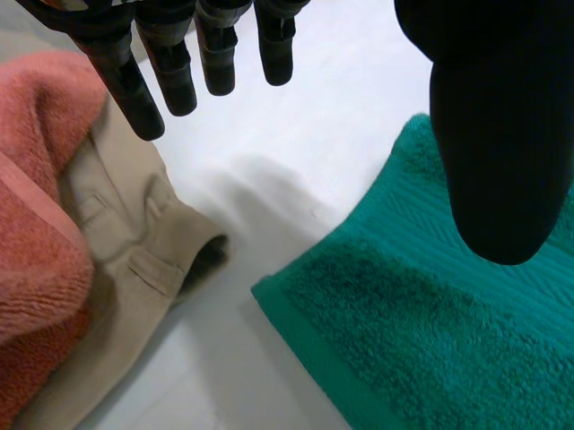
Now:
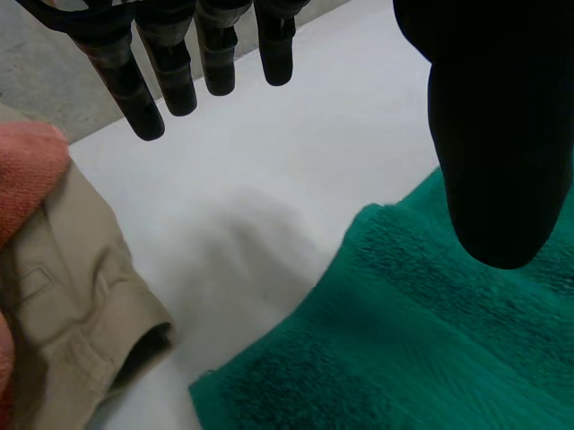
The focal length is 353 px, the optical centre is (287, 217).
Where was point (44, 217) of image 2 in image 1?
[92, 146]
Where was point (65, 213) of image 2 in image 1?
[111, 143]
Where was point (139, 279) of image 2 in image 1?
[185, 205]
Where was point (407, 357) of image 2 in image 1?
[461, 248]
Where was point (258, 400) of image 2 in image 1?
[320, 293]
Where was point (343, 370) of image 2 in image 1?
[400, 263]
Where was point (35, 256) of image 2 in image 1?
[88, 184]
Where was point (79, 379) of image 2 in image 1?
[148, 285]
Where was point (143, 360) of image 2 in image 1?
[202, 271]
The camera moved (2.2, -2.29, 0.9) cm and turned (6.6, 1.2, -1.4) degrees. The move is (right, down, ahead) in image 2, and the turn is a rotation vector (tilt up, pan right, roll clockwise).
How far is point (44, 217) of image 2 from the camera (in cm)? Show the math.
Match in image 1: (92, 146)
Lens distortion: small
Without the rotation = (92, 146) rotated by (-6.6, -1.2, 1.4) degrees = (87, 182)
Disparity in x = 87 - 44 = 43 px
Pixels from centre = 87 - 287 = -200 px
Depth = (focal length × move right - pixels from centre × move ahead) / disparity = (353 × 2.2 - (-200) × 0.9) / 43 = (776.6 - (-180)) / 43 = 956.6 / 43 = 22.2 cm
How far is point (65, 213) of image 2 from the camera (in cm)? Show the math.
Match in image 1: (111, 143)
Lens distortion: small
Without the rotation = (111, 143) rotated by (-6.6, -1.2, 1.4) degrees = (106, 180)
Disparity in x = 106 - 65 = 41 px
Pixels from centre = 106 - 287 = -181 px
Depth = (focal length × move right - pixels from centre × move ahead) / disparity = (353 × 2.2 - (-181) × 0.9) / 41 = (776.6 - (-162.9)) / 41 = 939.5 / 41 = 22.9 cm
